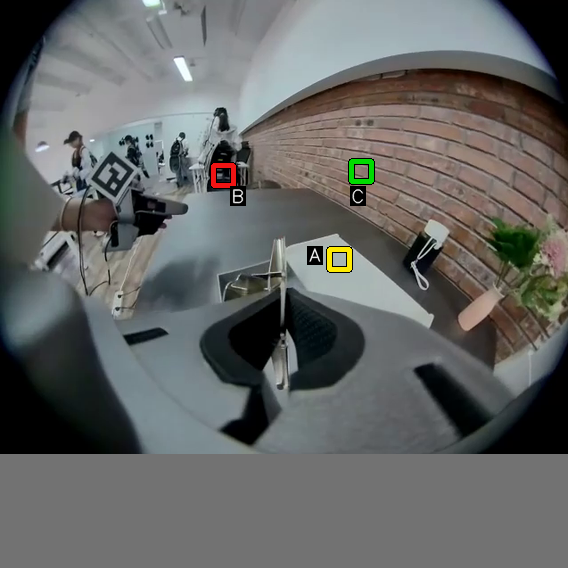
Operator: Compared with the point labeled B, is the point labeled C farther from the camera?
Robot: no
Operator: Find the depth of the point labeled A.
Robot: approx. 22.6 cm
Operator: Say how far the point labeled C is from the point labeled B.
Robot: approx. 145.9 cm
